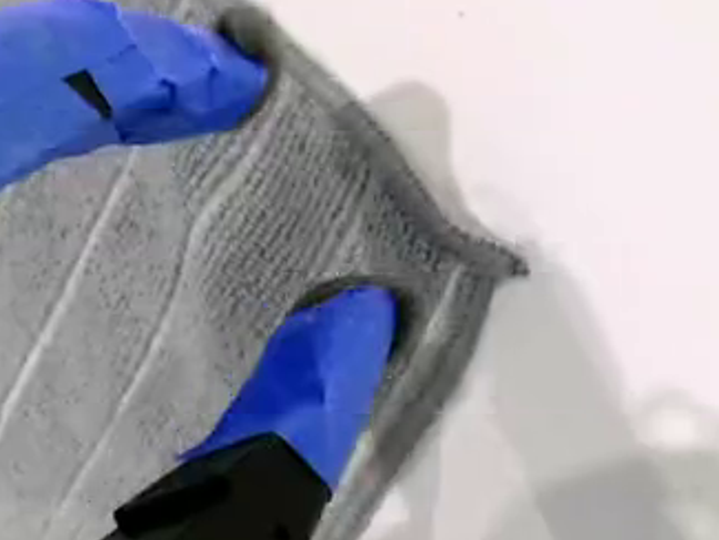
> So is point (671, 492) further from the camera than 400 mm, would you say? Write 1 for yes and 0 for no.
0
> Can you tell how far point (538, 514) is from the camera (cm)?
17.4 cm or so.
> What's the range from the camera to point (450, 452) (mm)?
That's 183 mm.
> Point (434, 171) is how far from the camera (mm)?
Roughly 173 mm.
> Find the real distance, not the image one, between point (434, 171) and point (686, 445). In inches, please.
It comes to 2.4 in.
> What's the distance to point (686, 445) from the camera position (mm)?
I'd estimate 157 mm.
